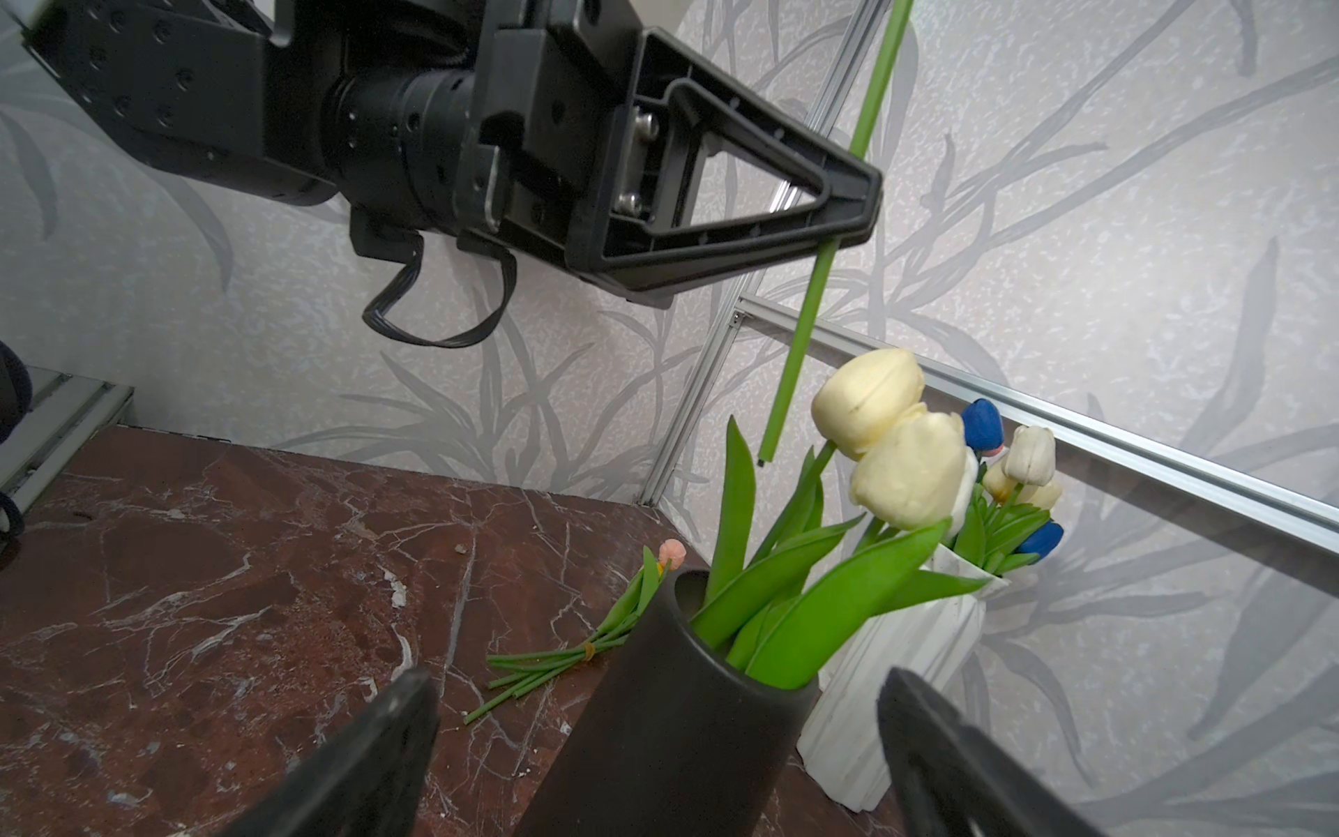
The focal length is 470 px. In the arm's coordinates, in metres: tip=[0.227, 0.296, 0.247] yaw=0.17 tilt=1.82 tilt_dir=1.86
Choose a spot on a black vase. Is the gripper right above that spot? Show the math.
Black vase: at (681, 742)
Going straight down, the gripper lands: below the picture
Error right in the picture ≈ 0.041 m
Error up in the picture ≈ 0.063 m
Picture right, in the arm's axes = (cos(yaw), sin(yaw)) = (cos(0.17), sin(0.17)) = (0.986, 0.169)
Picture up, in the arm's axes = (-sin(yaw), cos(yaw)) = (-0.169, 0.986)
Move = error right × picture right + error up × picture up = 0.041 × (0.986, 0.169) + 0.063 × (-0.169, 0.986) = (0.030, 0.069) m
New position = tip + move = (0.227, 0.296) + (0.030, 0.069) = (0.257, 0.365) m
Length of the move = √(0.030² + 0.069²) = 0.075 m
Lined up (within 0.02 m)? 0.075 ≥ 0.02, so no
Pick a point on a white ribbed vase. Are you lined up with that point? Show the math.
White ribbed vase: at (923, 637)
Going straight down, the gripper lands: below the picture
Error right in the picture ≈ 0.290 m
Error up in the picture ≈ 0.279 m
Picture right, in the arm's axes = (cos(yaw), sin(yaw)) = (cos(0.17), sin(0.17)) = (0.986, 0.169)
Picture up, in the arm's axes = (-sin(yaw), cos(yaw)) = (-0.169, 0.986)
Move = error right × picture right + error up × picture up = 0.290 × (0.986, 0.169) + 0.279 × (-0.169, 0.986) = (0.239, 0.324) m
New position = tip + move = (0.227, 0.296) + (0.239, 0.324) = (0.466, 0.620) m
Length of the move = √(0.239² + 0.324²) = 0.403 m
Lined up (within 0.02 m)? 0.403 ≥ 0.02, so no
